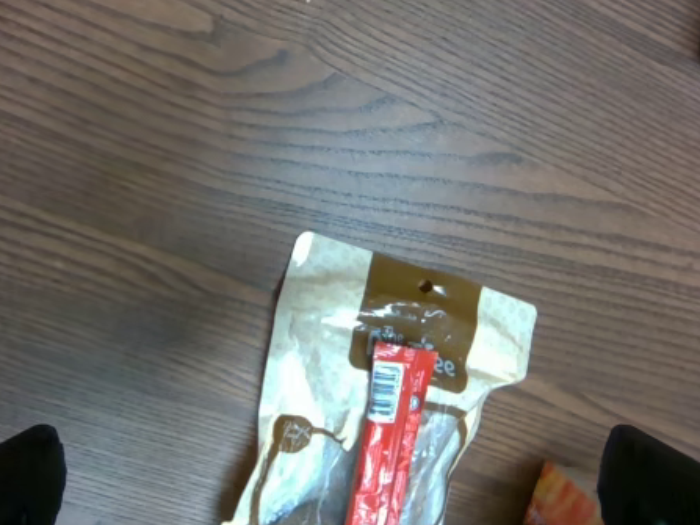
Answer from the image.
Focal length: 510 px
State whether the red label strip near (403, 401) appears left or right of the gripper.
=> My answer: right.
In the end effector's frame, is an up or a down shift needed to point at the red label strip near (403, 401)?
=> It's down.
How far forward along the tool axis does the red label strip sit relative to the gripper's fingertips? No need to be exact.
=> The red label strip: 14 cm.
